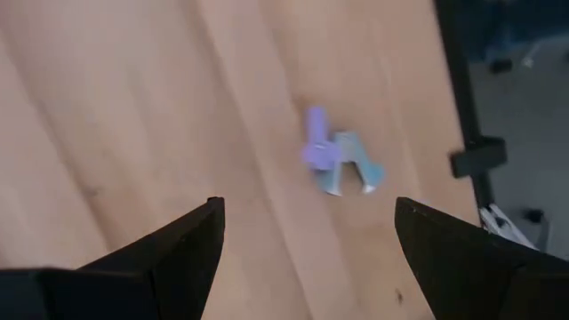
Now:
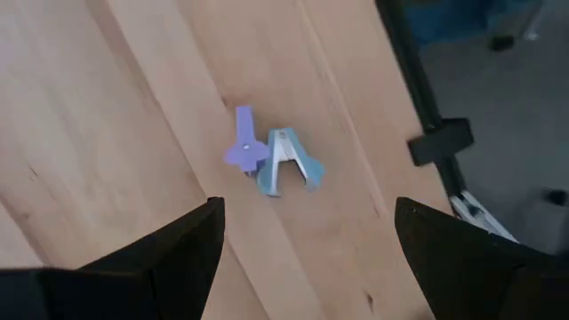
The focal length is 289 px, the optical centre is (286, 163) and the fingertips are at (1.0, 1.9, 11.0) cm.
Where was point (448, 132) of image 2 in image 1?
[487, 150]
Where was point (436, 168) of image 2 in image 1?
[471, 181]
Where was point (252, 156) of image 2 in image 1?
[327, 157]
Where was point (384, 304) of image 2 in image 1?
[412, 303]
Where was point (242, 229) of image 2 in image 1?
[296, 223]
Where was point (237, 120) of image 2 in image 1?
[310, 121]
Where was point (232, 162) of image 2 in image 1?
[309, 160]
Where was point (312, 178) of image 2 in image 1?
[370, 181]
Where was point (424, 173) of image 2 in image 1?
[460, 185]
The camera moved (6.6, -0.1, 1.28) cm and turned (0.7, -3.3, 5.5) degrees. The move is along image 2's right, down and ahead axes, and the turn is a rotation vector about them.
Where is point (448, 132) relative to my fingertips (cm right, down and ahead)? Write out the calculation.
Same point in image 1: (487, 150)
Lens distortion: small
With the camera's turn undone = (487, 150) rotated by (-0.7, 3.3, -5.5) degrees = (510, 132)
Parallax in x = 510 - 448 = 62 px
Pixels from centre = 510 - 286 = 224 px
Depth = (focal length * move right - pixels from centre * move ahead) / parallax = (289 * 6.6 - 224 * 1.28) / 62 = (1907.4 - 286.72) / 62 = 1620.68 / 62 = 26.1 cm
Right of the camera = (x - centre x) * depth / focal length = (448 - 286) * 26.1 / 289 = 14.6 cm
Down from the camera = (y - centre y) * depth / focal length = (132 - 163) * 26.1 / 289 = -2.8 cm
Offset = (right, down, depth) - fingertips = (14.6, -2.8, 26.1) - (1.0, 1.9, 11.0) = (13.6, -4.7, 15.1) cm
If I closed now, would that point be between the fingertips? no
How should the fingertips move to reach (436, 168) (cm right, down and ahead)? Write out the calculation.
Same point in image 1: (471, 181)
Lens distortion: small
With the camera's turn undone = (471, 181) rotated by (-0.7, 3.3, -5.5) degrees = (497, 166)
Parallax in x = 497 - 436 = 61 px
Pixels from centre = 497 - 286 = 211 px
Depth = (focal length * move right - pixels from centre * move ahead) / parallax = (289 * 6.6 - 211 * 1.28) / 61 = (1907.4 - 270.08) / 61 = 1637.32 / 61 = 26.8 cm
Right of the camera = (x - centre x) * depth / focal length = (436 - 286) * 26.8 / 289 = 13.9 cm
Down from the camera = (y - centre y) * depth / focal length = (168 - 163) * 26.8 / 289 = 0.5 cm
Offset = (right, down, depth) - fingertips = (13.9, 0.5, 26.8) - (1.0, 1.9, 11.0) = (12.9, -1.4, 15.8) cm
If I closed now, would that point be between the fingertips? no
